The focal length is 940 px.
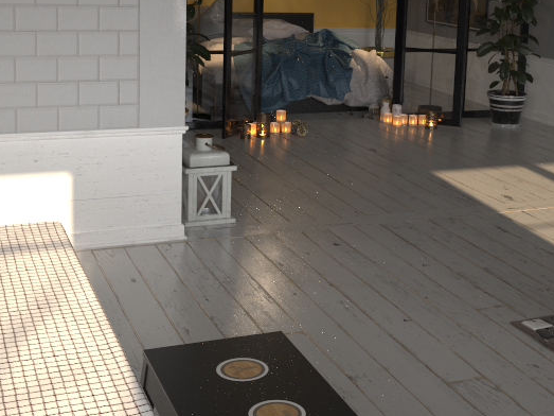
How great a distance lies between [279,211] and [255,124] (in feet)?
7.14

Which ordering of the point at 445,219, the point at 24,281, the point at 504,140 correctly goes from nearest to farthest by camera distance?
the point at 24,281 < the point at 445,219 < the point at 504,140

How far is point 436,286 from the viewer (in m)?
4.34

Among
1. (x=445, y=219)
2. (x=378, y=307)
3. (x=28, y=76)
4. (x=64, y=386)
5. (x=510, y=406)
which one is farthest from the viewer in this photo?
(x=445, y=219)

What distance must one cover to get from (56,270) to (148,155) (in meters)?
2.65

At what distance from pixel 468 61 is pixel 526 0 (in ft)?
3.08

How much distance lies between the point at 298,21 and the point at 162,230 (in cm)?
608

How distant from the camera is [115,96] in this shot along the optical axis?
182 inches

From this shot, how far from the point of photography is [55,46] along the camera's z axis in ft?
14.6

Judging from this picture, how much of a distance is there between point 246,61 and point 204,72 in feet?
1.20

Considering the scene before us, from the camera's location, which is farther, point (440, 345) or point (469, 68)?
point (469, 68)

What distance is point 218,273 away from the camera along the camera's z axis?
176 inches

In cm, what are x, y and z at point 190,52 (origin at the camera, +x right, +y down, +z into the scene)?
(-70, -125, 755)

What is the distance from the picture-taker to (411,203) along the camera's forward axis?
5.71m

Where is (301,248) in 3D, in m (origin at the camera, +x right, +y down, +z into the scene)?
(0.13, 0.20, 4.83)

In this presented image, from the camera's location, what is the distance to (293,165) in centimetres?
662

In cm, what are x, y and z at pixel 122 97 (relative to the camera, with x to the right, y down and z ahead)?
(-76, -54, 463)

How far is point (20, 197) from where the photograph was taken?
462cm

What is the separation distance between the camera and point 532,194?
5.97 meters

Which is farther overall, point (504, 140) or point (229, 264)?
point (504, 140)

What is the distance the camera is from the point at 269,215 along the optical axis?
5391 millimetres

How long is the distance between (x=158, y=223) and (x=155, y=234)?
0.18 feet

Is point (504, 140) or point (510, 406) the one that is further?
point (504, 140)
